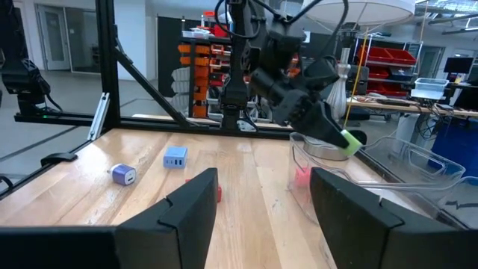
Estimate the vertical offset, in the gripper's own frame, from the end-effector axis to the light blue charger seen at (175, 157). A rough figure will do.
Down: 7in

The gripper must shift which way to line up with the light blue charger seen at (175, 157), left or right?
Left

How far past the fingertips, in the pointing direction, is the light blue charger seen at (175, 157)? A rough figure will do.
15in

